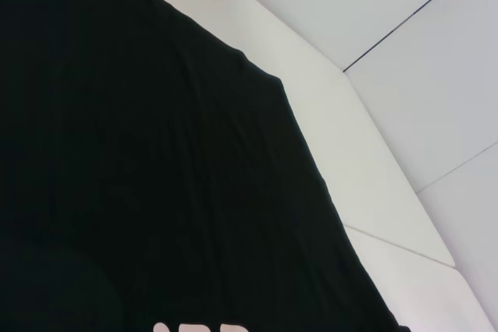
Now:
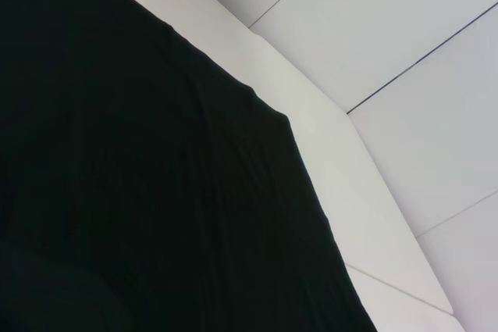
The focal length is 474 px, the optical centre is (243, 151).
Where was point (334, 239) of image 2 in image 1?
[332, 201]
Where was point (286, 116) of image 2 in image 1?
[279, 79]
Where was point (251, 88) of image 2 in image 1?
[242, 52]
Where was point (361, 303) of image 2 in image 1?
[361, 264]
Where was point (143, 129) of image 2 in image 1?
[128, 102]
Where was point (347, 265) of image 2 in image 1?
[345, 225]
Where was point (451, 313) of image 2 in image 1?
[453, 266]
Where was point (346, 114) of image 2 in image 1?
[343, 72]
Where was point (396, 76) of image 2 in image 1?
[392, 30]
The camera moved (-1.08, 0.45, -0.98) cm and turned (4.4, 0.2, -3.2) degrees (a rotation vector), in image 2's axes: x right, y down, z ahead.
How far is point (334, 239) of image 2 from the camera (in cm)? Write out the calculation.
Match in image 1: (332, 201)
Lens distortion: small
With the camera's turn undone = (332, 201) rotated by (-4.4, -0.2, 3.2) degrees = (327, 243)
Shift in x = 327 - 334 = -7 px, too small to triangulate
Depth: about 65.6 cm
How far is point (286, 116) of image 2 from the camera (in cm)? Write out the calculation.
Match in image 1: (279, 79)
Lens distortion: small
With the camera's turn undone = (279, 79) rotated by (-4.4, -0.2, 3.2) degrees = (280, 118)
Shift in x = 280 - 286 = -6 px, too small to triangulate
Depth: about 80.0 cm
